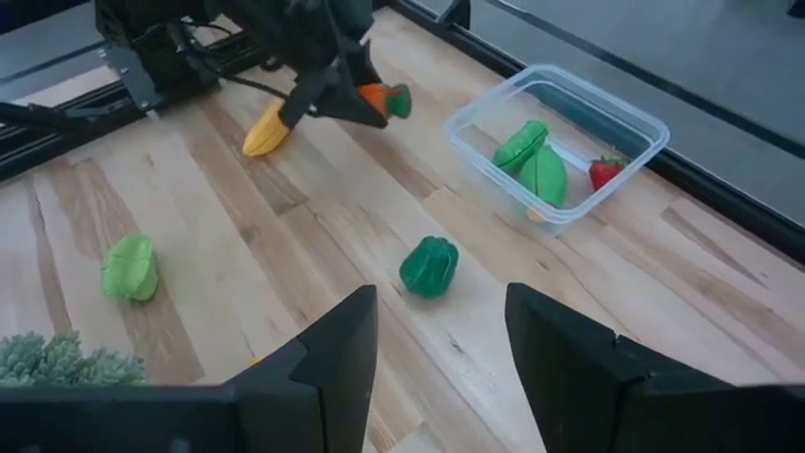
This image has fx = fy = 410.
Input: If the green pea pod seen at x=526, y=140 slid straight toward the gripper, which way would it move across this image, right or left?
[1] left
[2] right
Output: 1
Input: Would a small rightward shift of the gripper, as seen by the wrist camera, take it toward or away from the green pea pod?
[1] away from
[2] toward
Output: 2
